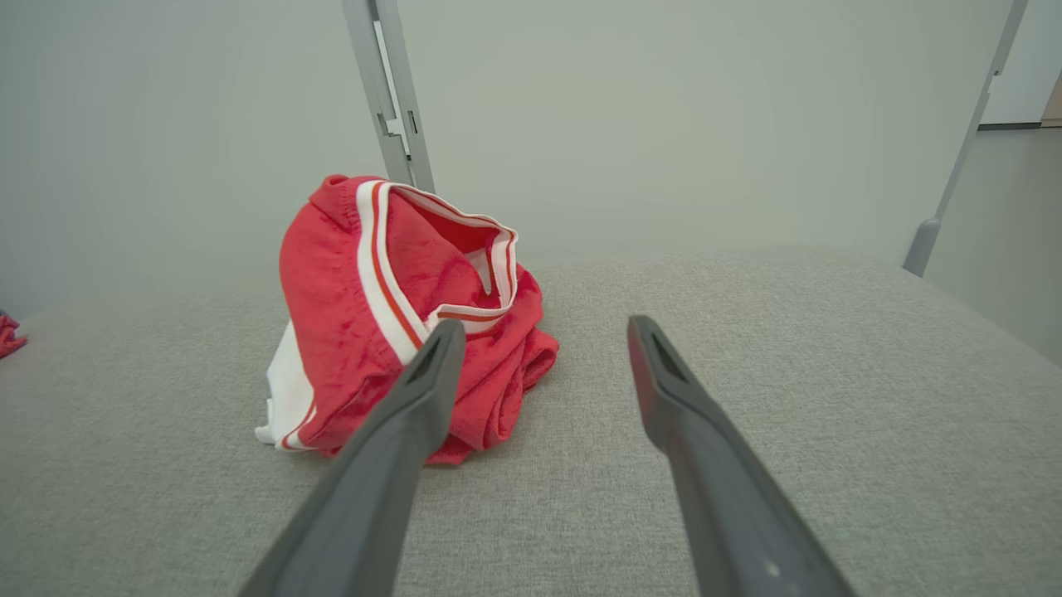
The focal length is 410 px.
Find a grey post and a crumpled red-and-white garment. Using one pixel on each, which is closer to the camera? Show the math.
Grey post: pixel (394, 100), depth ≈ 66.5 cm
Crumpled red-and-white garment: pixel (358, 298), depth ≈ 18.6 cm
Comparison: 18.6 < 66.5
Closer: crumpled red-and-white garment
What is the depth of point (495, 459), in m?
0.22
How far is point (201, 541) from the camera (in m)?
0.20
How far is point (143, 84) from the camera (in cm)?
64.1
